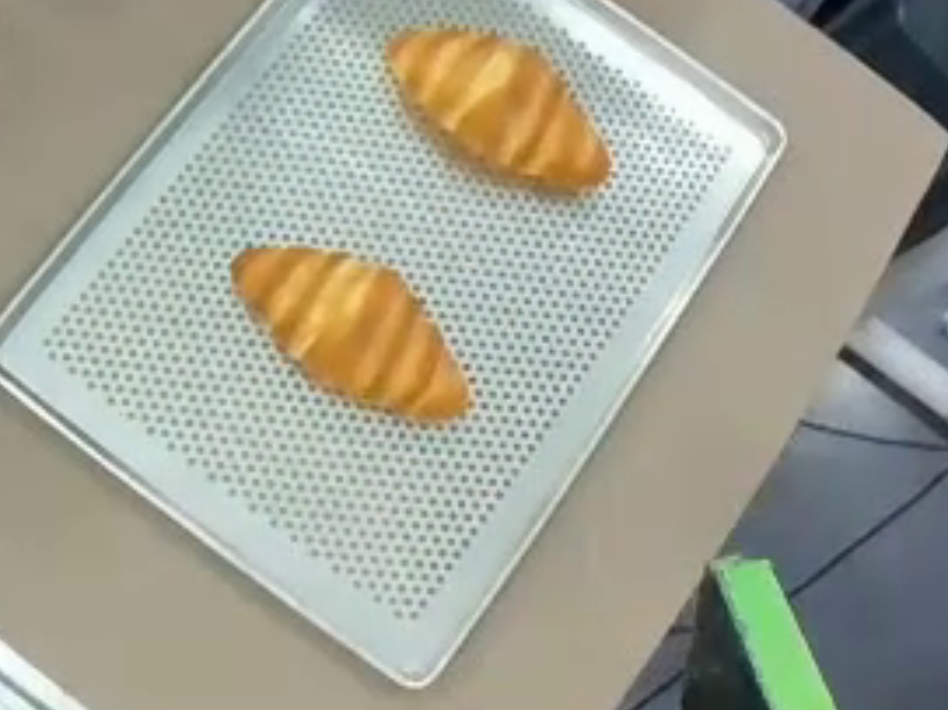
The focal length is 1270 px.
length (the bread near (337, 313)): 12.8 centimetres
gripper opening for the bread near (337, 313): 7.1 centimetres
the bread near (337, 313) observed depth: 66.3 centimetres
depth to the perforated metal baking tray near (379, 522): 67.8 centimetres
